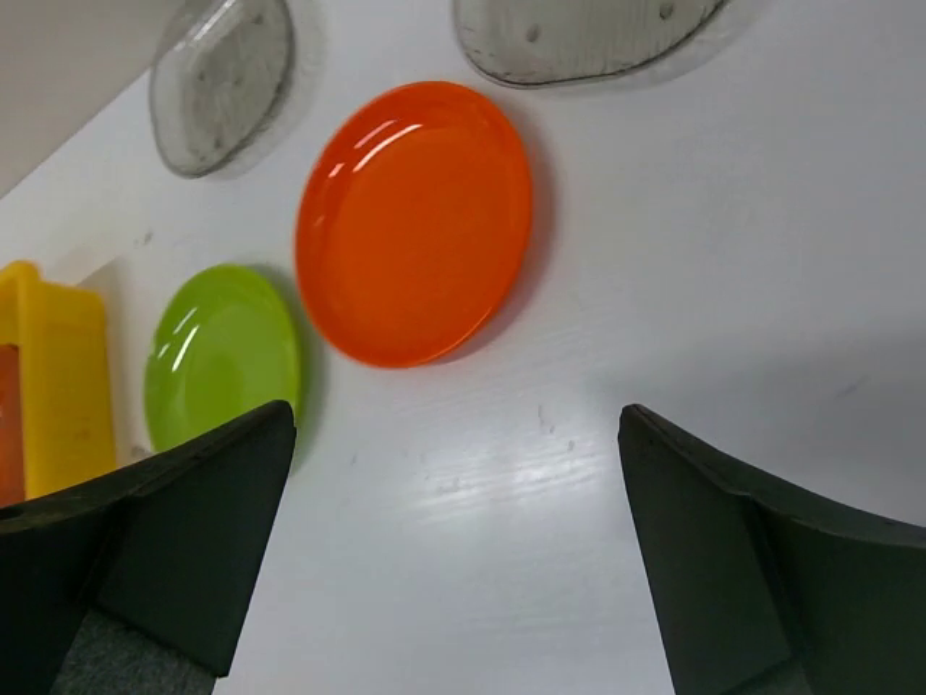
Q1. Pushing the green plate near (223, 358) leftward: does that bring it nearer the image centre?
A1. no

Q2. Relative to the green plate near (223, 358), is the camera's pointing error a leftward one?
A2. no

